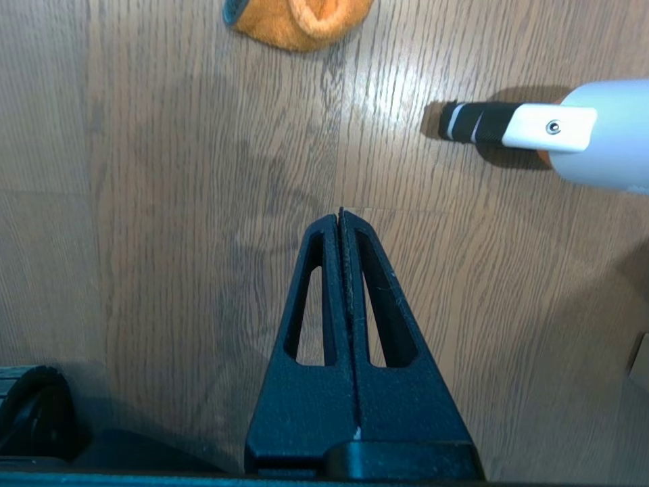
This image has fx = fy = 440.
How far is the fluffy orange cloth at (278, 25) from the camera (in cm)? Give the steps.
True span: about 11.2 cm
Edges: (230, 25), (355, 25)
Apparent span = 355 - 230 = 125 px
Depth = focal length * true span / apparent span = 440 * 11.2 / 125 = 39.4 cm
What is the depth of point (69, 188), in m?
0.450
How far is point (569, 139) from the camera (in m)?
0.297
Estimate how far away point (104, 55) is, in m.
0.412
